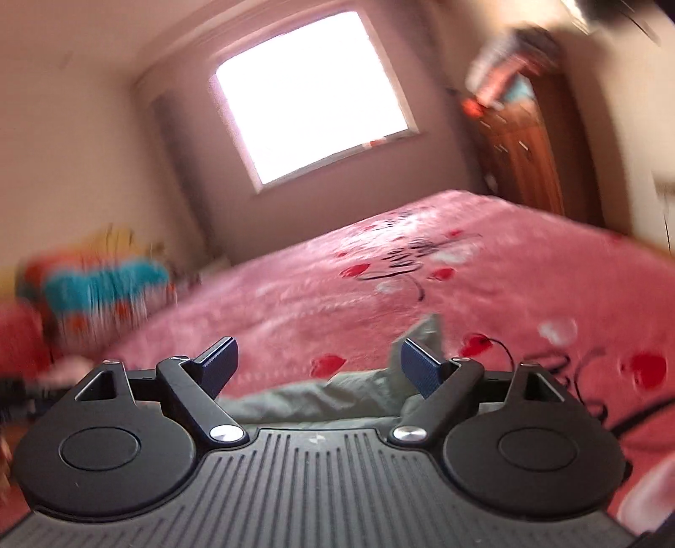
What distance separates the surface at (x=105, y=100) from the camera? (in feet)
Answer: 6.3 feet
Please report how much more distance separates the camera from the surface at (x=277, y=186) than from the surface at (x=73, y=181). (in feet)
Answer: 3.1 feet
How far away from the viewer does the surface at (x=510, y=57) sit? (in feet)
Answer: 3.5 feet
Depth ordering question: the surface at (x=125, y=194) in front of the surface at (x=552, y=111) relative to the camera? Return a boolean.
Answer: false
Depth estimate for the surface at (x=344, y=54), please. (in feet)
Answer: 7.3 feet
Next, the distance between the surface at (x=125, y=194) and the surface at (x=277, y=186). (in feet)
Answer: 4.4 feet
